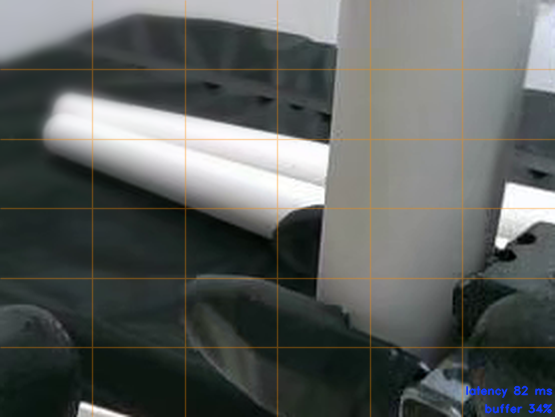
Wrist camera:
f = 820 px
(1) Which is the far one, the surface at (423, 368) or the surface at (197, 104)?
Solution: surface at (197, 104)
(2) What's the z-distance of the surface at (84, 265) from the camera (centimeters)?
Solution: 36.3
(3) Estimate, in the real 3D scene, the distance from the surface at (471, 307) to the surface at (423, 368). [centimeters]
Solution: 1.6
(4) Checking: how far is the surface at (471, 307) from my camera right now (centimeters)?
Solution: 17.7
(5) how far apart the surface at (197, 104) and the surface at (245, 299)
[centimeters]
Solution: 35.7
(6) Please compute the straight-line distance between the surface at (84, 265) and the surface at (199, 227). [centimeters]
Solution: 6.2
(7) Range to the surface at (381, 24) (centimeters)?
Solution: 16.8
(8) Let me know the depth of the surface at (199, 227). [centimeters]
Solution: 39.7
